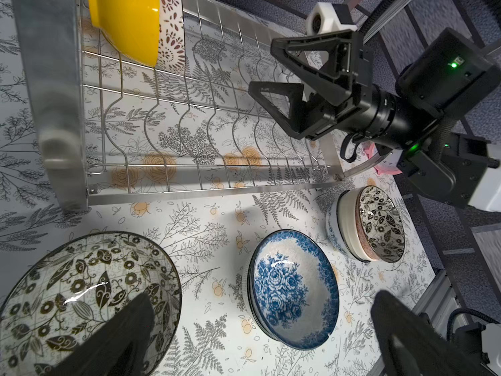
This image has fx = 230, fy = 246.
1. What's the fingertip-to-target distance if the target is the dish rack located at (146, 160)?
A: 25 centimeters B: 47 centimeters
A: 25 centimeters
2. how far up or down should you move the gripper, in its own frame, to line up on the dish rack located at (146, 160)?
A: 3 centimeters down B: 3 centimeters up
A: 3 centimeters down
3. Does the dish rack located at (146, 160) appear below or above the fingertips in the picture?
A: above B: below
A: above
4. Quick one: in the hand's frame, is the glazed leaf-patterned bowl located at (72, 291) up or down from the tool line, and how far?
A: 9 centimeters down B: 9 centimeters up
A: 9 centimeters down
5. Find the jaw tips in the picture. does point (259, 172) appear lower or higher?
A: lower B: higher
B: higher
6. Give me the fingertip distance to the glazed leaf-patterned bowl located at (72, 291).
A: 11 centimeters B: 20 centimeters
B: 20 centimeters
